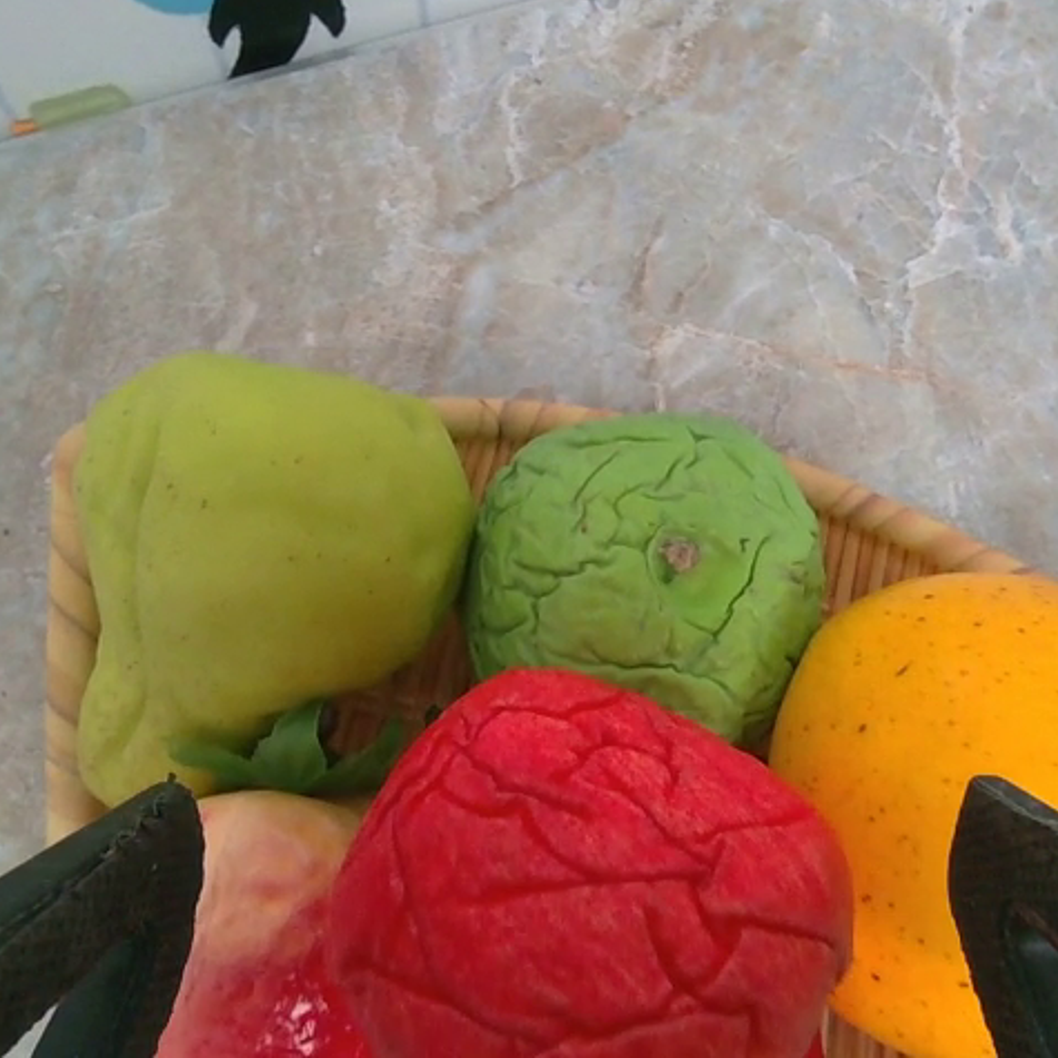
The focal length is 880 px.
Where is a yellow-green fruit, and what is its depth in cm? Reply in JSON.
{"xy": [279, 513], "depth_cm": 12.4}
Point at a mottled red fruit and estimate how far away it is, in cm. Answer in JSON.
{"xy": [580, 878], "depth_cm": 9.2}
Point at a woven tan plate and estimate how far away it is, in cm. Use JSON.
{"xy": [883, 544], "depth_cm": 19.1}
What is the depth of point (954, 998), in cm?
11.8
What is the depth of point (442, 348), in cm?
23.1
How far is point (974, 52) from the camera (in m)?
0.27
